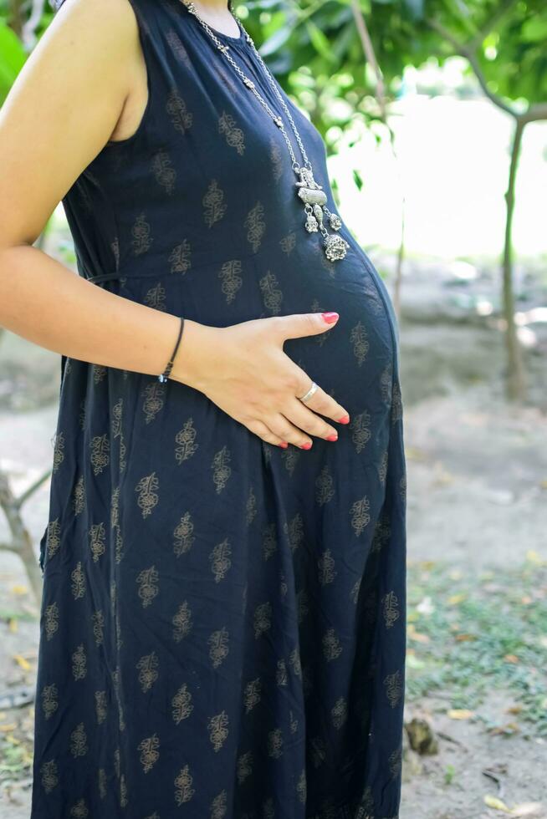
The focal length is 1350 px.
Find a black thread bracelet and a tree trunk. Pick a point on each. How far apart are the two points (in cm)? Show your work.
Black thread bracelet: at (172, 358), depth ≈ 121.5 cm
Tree trunk: at (508, 281), depth ≈ 356.0 cm
Offset across the image ≈ 76.8 cm
Depth offset = 356.0 - 121.5 = 234.5 cm
Distance = sqrt(offset across the image^2 + depth offset^2) = sqrt(76.8^2 + 234.5^2) = 246.8 cm
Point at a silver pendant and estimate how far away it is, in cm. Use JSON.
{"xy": [317, 212], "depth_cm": 131.1}
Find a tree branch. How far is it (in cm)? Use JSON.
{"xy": [473, 66], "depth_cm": 311.5}
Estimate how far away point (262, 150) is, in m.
1.217
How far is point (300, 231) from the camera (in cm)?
129.2
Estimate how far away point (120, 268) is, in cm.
125.9
